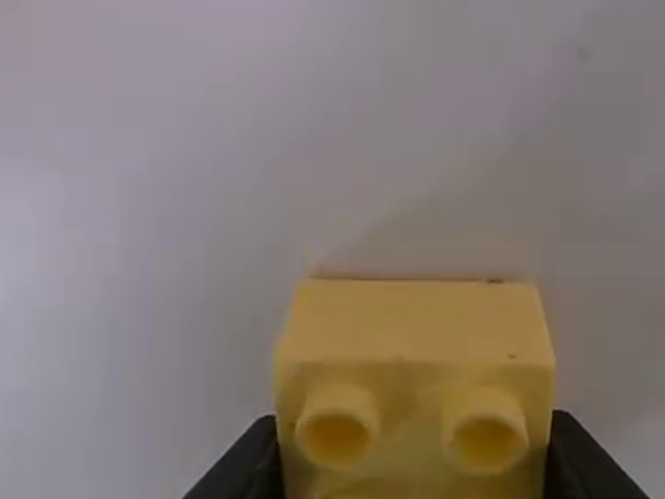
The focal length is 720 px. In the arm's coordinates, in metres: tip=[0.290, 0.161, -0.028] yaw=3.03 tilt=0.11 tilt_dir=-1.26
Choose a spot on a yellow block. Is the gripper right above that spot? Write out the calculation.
Yellow block: pixel (414, 448)
Spot straight below the gripper: (417, 455)
Offset right in the picture ≈ 0.001 m
Offset up in the picture ≈ 0.011 m
Picture right, in the arm's axes = (cos(yaw), sin(yaw)) = (cos(3.03), sin(3.03)) = (-0.994, 0.111)
Picture up, in the arm's axes = (-sin(yaw), cos(yaw)) = (-0.111, -0.994)
Move = offset right × picture right + offset up × picture up = 0.001 × (-0.994, 0.111) + 0.011 × (-0.111, -0.994) = (-0.002, -0.011) m
New position = tip + move = (0.290, 0.161) + (-0.002, -0.011) = (0.288, 0.150) m
Length of the move = √((-0.002)² + (-0.011)²) = 0.011 m
Lined up (within 0.02 m)? 0.011 < 0.02, so yes
